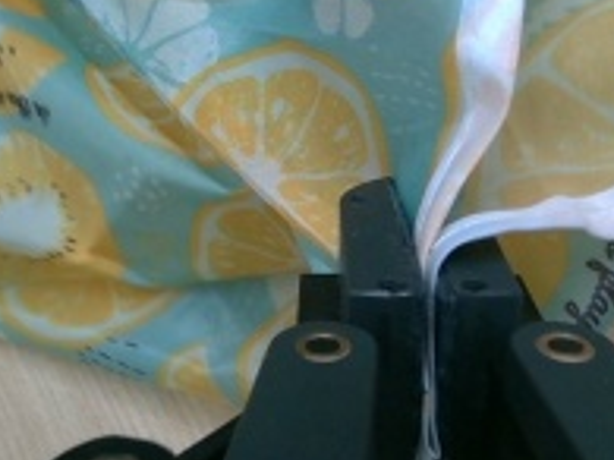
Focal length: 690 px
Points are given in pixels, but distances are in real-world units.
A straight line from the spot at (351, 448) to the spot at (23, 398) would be 13 centimeters long.
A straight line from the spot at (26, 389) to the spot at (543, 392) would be 14 centimeters long.
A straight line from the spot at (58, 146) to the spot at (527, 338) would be 13 centimeters long.
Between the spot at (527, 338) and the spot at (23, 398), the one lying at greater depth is the spot at (23, 398).
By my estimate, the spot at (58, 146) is 17 centimeters from the camera.
